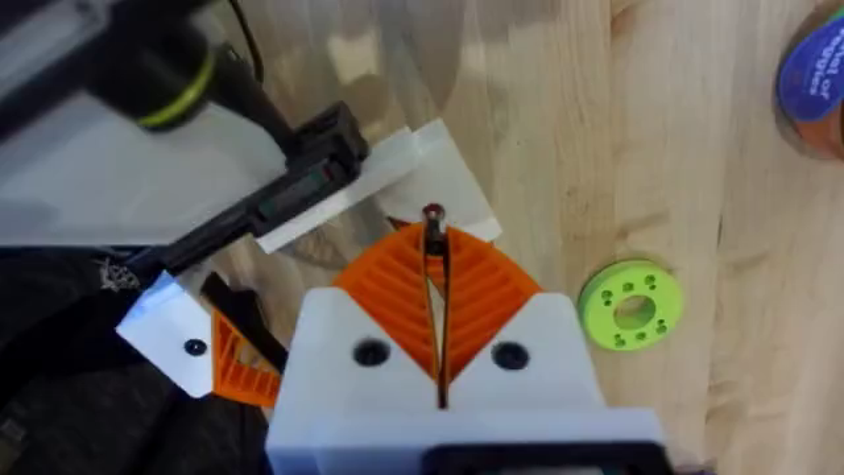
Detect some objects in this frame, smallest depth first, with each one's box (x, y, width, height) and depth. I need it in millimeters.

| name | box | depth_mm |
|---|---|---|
| white paper piece | [257, 128, 162, 125] | 188 |
| white paper piece | [375, 120, 126, 121] | 201 |
| jar with blue label | [775, 8, 69, 152] | 331 |
| lime green plastic ring | [578, 260, 105, 91] | 443 |

